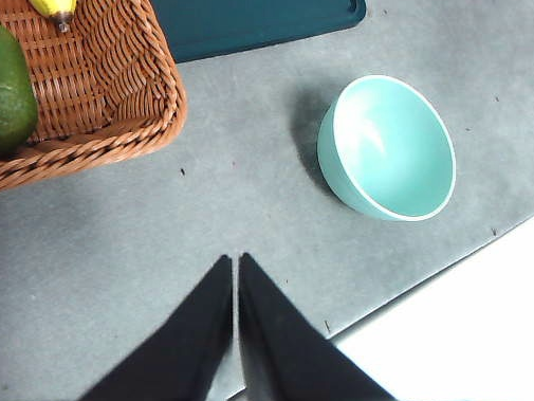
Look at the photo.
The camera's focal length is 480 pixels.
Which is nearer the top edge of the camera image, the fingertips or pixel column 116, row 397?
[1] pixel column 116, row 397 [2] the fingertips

[2] the fingertips

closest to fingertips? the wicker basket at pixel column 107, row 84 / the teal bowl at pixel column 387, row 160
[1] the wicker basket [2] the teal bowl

[1] the wicker basket

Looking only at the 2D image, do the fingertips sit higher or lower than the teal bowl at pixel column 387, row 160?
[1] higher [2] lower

[2] lower

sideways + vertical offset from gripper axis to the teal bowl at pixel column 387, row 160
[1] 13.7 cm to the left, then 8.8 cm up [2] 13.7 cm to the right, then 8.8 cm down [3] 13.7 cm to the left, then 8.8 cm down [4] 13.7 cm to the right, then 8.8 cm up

[2] 13.7 cm to the right, then 8.8 cm down

